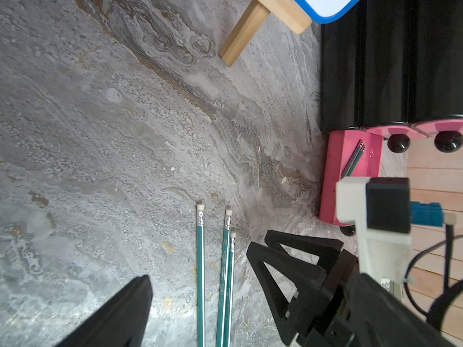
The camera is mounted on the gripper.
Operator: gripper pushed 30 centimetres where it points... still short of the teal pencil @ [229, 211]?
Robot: no
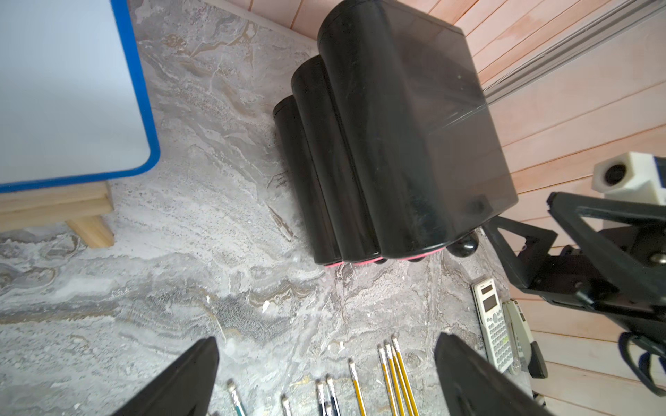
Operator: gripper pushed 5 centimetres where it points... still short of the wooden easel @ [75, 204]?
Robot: yes
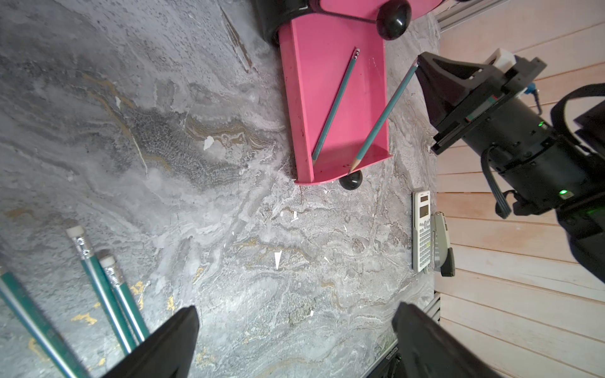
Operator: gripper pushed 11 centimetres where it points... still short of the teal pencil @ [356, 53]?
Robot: yes
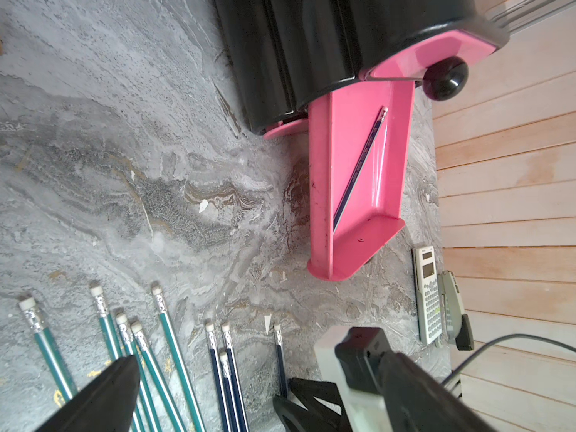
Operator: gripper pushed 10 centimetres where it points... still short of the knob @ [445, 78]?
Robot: yes
